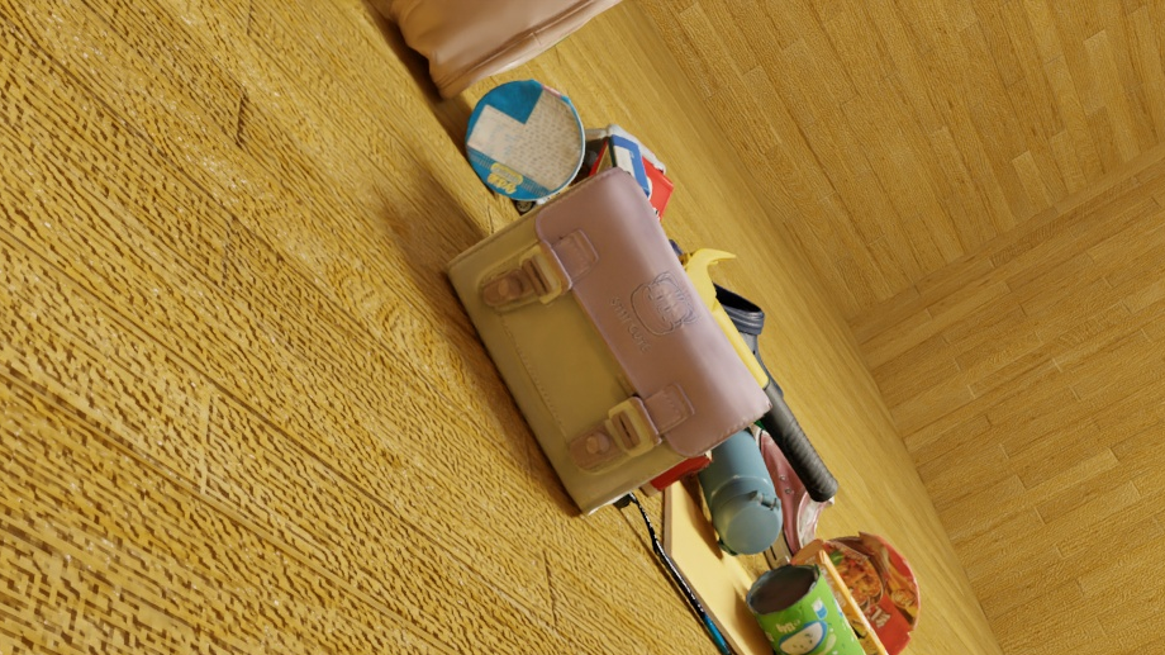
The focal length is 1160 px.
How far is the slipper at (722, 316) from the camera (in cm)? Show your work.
Edge pixels: (700, 249), (772, 384)
True span across the view ≈ 18.8 cm
Apparent span = √((772 - 700)² + (384 - 249)²) = 153 px
Depth = focal length · true span / apparent span = 1160 · 18.8 / 153 = 142.5 cm
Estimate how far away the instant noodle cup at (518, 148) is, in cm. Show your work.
Edge pixels: (525, 79), (525, 201)
True span across the view ≈ 10.6 cm
Apparent span = 201 - 79 = 122 px
Depth = focal length · true span / apparent span = 1160 · 10.6 / 122 = 100.8 cm
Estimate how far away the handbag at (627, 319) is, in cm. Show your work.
Edge pixels: (533, 211), (682, 463)
True span across the view ≈ 20.0 cm
Apparent span = √((682 - 533)² + (463 - 211)²) = 293 px
Depth = focal length · true span / apparent span = 1160 · 20.0 / 293 = 79.2 cm
